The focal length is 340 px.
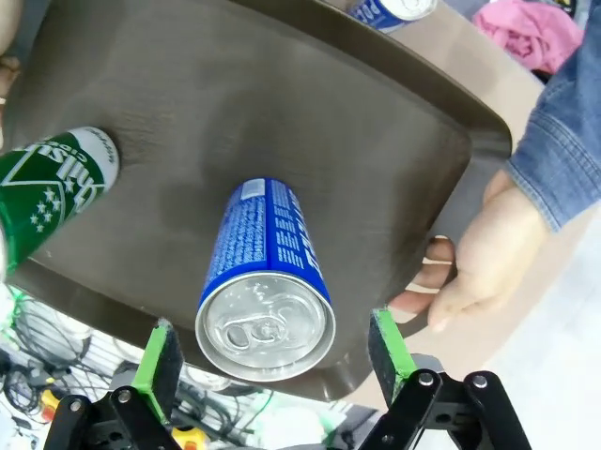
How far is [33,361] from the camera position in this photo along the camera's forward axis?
0.639 metres

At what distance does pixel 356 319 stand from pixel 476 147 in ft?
0.585

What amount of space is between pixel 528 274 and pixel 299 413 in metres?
0.587

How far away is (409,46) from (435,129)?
0.174 meters

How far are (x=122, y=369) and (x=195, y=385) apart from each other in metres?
0.180

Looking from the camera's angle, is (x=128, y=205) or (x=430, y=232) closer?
(x=128, y=205)

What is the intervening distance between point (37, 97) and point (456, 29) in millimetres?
435

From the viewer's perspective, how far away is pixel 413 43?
0.335 m

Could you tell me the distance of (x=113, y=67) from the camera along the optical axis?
189 millimetres

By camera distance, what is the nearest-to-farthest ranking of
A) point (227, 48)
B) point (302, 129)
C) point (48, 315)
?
point (227, 48), point (302, 129), point (48, 315)

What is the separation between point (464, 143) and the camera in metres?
0.238

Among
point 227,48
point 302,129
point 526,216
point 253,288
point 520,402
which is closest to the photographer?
point 253,288

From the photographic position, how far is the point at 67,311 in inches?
9.14

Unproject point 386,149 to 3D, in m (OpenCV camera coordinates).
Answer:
(0.061, -0.060, 0.235)

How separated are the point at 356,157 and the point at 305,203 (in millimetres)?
49

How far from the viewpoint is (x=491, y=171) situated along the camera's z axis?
0.762 feet

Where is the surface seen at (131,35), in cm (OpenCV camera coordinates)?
(-11.3, -13.3, 18.2)

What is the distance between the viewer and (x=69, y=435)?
6.4 centimetres

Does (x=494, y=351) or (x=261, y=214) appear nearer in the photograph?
(x=261, y=214)

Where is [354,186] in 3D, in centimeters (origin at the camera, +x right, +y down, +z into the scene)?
(3.9, -3.4, 24.4)

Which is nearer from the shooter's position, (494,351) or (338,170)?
(338,170)

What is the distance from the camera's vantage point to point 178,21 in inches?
7.21

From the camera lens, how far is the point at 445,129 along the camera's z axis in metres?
0.232
